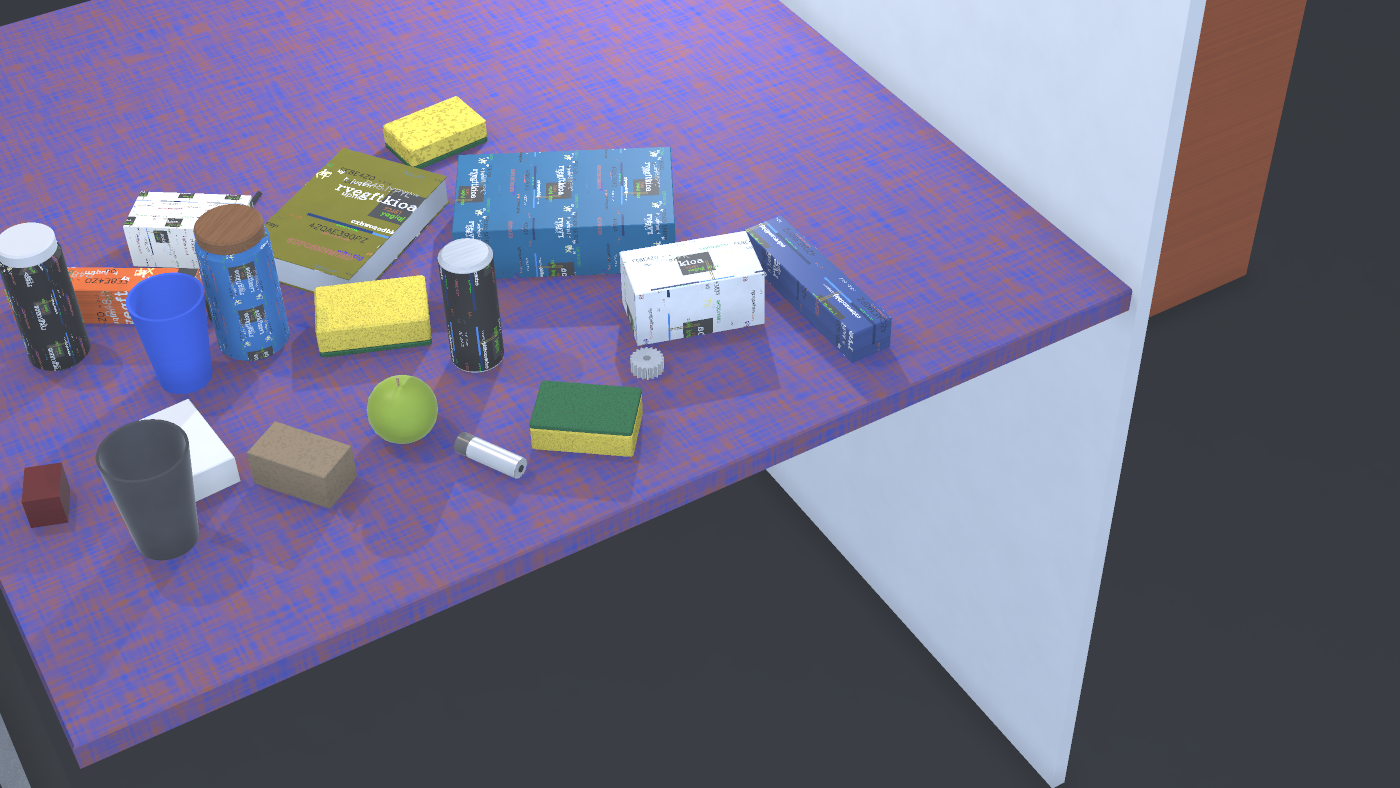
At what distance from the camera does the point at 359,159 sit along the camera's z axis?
214.1 cm

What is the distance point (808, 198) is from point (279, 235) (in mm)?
572

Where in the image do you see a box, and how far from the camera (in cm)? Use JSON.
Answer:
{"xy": [820, 290], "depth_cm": 195.2}

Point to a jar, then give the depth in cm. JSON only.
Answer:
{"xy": [42, 297], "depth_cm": 187.1}

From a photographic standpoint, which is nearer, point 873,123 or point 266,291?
point 266,291

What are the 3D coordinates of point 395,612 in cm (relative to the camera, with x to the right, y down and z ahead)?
(-26.8, 19.2, 170.1)

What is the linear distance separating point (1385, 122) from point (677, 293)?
2.257 meters

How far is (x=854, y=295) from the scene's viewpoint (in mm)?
1945

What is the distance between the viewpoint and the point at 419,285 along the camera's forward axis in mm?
1974

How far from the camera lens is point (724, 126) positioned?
7.341ft

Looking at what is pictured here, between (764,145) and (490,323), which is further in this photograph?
(764,145)

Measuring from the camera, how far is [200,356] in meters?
1.890

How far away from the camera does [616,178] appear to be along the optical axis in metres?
2.057

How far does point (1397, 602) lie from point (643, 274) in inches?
56.60

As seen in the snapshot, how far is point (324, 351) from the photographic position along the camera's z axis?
6.369 feet

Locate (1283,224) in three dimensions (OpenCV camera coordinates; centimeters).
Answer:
(104.4, -30.3, 346.5)

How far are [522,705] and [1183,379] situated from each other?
122.8 cm

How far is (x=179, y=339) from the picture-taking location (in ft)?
6.090

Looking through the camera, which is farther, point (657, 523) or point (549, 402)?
point (657, 523)
